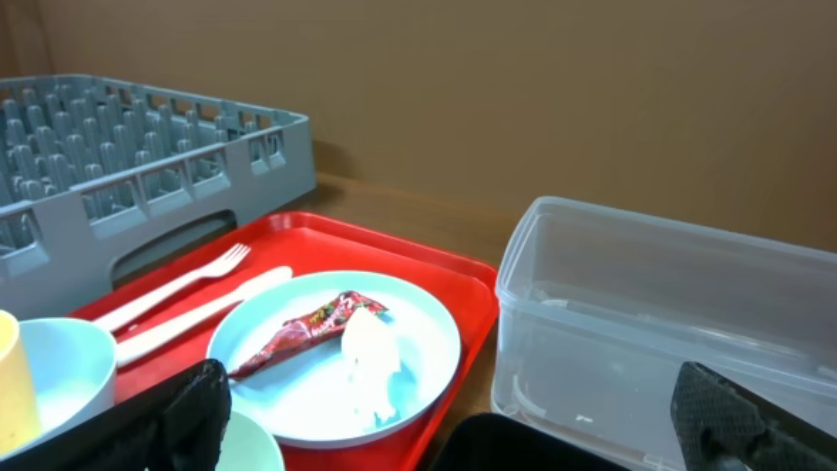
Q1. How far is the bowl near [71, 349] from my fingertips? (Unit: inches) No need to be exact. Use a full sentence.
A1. The gap from the gripper tips to the bowl near [71, 349] is around 13 inches.

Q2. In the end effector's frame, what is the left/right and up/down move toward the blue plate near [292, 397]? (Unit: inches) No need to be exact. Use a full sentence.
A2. To center the blue plate near [292, 397] on the tool axis, the gripper moves 4 inches left and 7 inches down.

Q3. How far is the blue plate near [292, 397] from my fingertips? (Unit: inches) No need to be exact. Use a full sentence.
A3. The gap from the gripper tips to the blue plate near [292, 397] is around 10 inches.

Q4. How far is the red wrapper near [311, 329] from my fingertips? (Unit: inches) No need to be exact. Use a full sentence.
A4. The gap from the gripper tips to the red wrapper near [311, 329] is around 12 inches.

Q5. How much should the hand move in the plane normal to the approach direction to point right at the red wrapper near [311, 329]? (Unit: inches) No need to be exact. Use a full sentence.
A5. Aligning the claw with the red wrapper near [311, 329] in the gripper frame takes 4 inches left and 7 inches down.

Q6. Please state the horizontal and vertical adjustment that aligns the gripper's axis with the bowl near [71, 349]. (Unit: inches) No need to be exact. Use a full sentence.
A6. The alignment correction needed for the bowl near [71, 349] in gripper coordinates is 10 inches left and 5 inches down.

